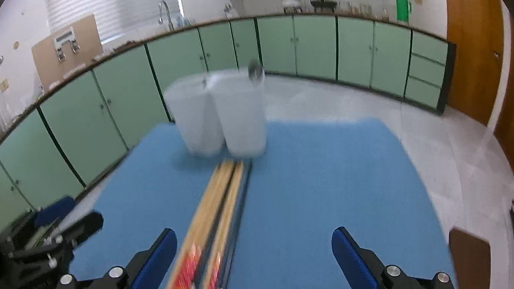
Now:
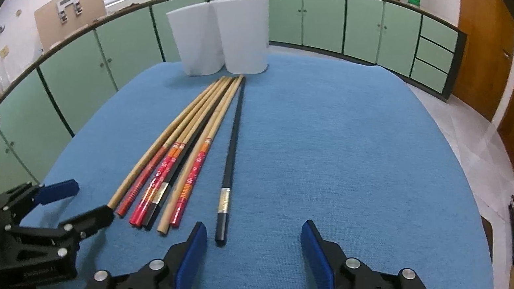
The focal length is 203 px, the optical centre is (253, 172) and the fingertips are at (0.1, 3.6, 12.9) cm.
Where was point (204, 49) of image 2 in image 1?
[205, 134]
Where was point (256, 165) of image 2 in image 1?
[266, 258]
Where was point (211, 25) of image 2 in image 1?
[210, 111]
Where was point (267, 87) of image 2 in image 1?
[268, 173]
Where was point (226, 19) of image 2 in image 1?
[224, 109]
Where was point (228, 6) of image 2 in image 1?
[226, 98]
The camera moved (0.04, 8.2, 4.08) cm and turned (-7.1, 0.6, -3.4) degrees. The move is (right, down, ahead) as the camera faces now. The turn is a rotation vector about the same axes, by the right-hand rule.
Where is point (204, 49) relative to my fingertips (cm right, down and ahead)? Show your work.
Match in image 1: (205, 134)
Lens distortion: too large to triangulate
Estimated depth ≈ 25.6 cm
Right of the camera ≈ -7.4 cm
Down from the camera ≈ -18.5 cm
Offset = (right, down, depth) - fingertips = (-7.4, -18.5, 25.6) - (0.1, 3.6, 12.9) = (-7.5, -22.1, 12.7) cm
Between the fingers? no
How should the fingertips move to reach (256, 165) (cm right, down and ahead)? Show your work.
Match in image 1: (266, 258)
Lens distortion: too large to triangulate
Estimated depth ≈ 16.1 cm
Right of the camera = (x - centre x) · depth / focal length = (256 - 253) · 16.1 / 203 = 0.2 cm
Down from the camera = (y - centre y) · depth / focal length = (165 - 172) · 16.1 / 203 = -0.6 cm
Offset = (right, down, depth) - fingertips = (0.2, -0.6, 16.1) - (0.1, 3.6, 12.9) = (0.1, -4.2, 3.2) cm
Between the fingers? no
